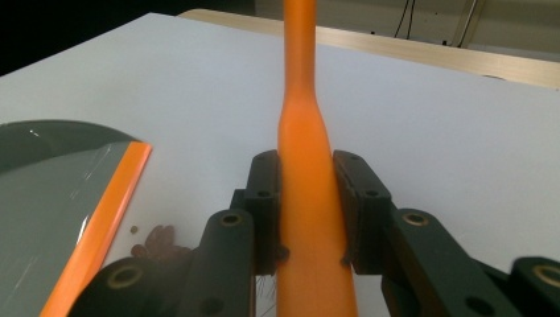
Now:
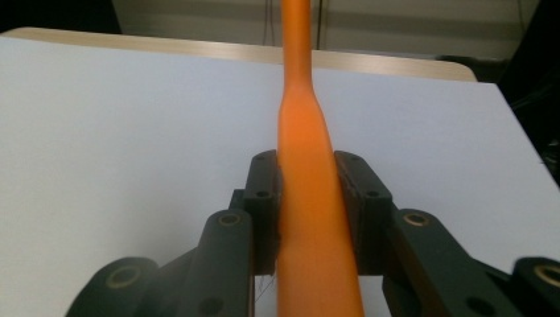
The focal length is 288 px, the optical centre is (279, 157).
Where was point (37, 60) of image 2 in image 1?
[218, 45]
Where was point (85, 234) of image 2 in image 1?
hidden
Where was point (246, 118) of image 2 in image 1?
[479, 153]
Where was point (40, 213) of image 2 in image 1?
hidden
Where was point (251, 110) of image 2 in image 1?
[482, 142]
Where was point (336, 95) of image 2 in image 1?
out of view
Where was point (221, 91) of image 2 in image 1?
[431, 108]
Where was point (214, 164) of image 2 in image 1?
[455, 216]
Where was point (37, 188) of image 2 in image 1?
hidden
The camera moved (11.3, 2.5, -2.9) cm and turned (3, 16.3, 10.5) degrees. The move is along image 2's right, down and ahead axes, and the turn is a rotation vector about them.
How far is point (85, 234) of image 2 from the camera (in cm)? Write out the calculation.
Match in image 1: hidden, so can't triangulate
Estimated depth: about 18.3 cm
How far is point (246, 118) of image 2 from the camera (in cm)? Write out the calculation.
Match in image 1: (479, 153)
Lens distortion: small
Corrected for the turn = (479, 153) rotated by (-3, -16.3, -10.5) degrees = (373, 143)
Disparity in x = 373 - 246 = 127 px
Pixels from centre = 373 - 279 = 94 px
Depth = (focal length * move right - pixels from centre * move ahead) / disparity = (288 * 11.3 - 94 * (-2.9)) / 127 = (3254.4 - (-272.6)) / 127 = 3527 / 127 = 27.8 cm
